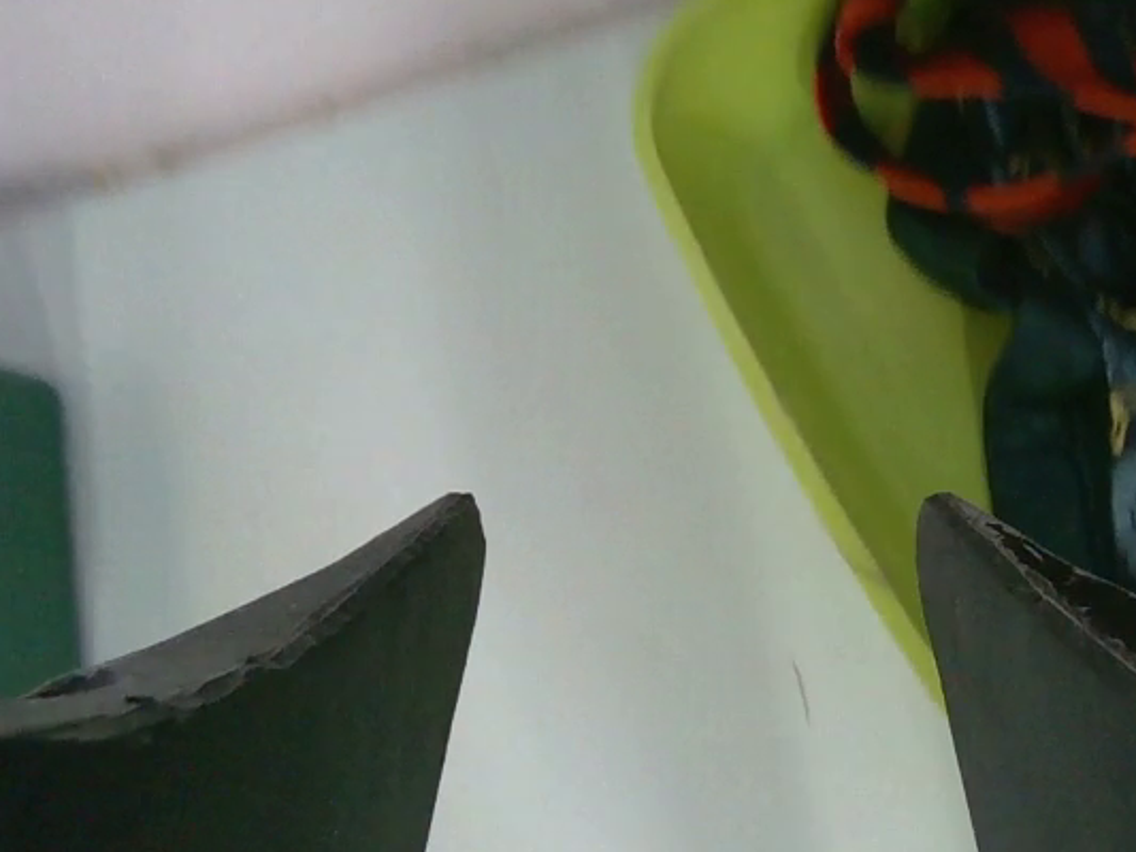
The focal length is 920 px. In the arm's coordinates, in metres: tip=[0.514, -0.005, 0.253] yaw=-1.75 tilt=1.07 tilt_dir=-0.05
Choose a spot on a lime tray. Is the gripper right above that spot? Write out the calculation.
Lime tray: pixel (789, 290)
Going straight down, the gripper lands at: (834, 537)
Error right in the image ~ -0.015 m
Error up in the image ~ 0.106 m
Image right, in the arm's axes = (cos(yaw), sin(yaw)) = (cos(-1.75), sin(-1.75)) = (-0.178, -0.984)
Image up, in the arm's axes = (-sin(yaw), cos(yaw)) = (0.984, -0.178)
Move = error right * image right + error up * image up = -0.015 * (-0.178, -0.984) + 0.106 * (0.984, -0.178) = (0.107, -0.004) m
Goal = tip + move = (0.514, -0.005) + (0.107, -0.004) = (0.621, -0.009) m
Distance to move = sqrt(0.107**2 + (-0.004)**2) = 0.107 m
Lined up (within 0.02 m)? 0.107 >= 0.02, so no
